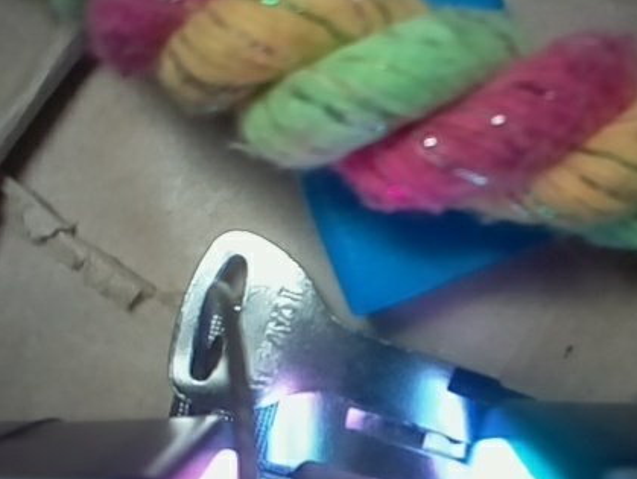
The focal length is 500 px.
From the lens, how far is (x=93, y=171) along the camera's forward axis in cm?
7.6

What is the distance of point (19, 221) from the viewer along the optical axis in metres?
0.07

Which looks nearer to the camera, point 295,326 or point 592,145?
point 592,145

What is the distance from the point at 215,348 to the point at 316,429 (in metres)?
0.02

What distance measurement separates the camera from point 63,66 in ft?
0.24

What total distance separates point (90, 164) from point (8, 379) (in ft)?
0.11

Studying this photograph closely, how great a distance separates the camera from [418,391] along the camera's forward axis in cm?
6.6

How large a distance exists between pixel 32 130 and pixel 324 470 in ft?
0.22

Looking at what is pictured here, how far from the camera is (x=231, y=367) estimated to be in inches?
2.74

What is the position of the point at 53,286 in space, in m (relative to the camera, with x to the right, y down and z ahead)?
(-0.039, 0.007, 0.074)

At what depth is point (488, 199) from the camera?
1.65 inches

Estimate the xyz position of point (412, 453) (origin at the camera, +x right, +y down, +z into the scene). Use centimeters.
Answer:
(1.3, 3.0, 6.7)

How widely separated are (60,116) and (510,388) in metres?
0.08

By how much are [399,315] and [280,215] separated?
22 mm

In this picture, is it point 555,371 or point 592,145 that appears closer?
point 592,145

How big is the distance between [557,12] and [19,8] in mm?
80

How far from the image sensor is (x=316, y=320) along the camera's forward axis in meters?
0.07

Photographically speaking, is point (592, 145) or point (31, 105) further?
point (31, 105)

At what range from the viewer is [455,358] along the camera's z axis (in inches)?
2.62

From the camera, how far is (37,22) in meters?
0.08

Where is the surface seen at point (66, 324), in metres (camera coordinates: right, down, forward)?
(-0.037, 0.012, 0.073)
